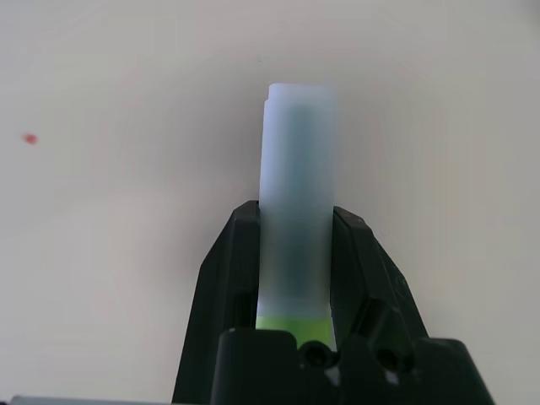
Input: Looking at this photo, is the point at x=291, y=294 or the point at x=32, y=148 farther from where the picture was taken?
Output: The point at x=32, y=148
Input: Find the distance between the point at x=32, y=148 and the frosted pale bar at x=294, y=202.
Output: Approx. 11.2cm
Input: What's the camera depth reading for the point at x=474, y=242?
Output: Approx. 12.1cm
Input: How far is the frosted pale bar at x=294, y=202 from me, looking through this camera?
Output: Approx. 11.3cm
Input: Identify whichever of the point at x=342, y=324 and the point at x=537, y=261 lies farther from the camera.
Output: The point at x=537, y=261
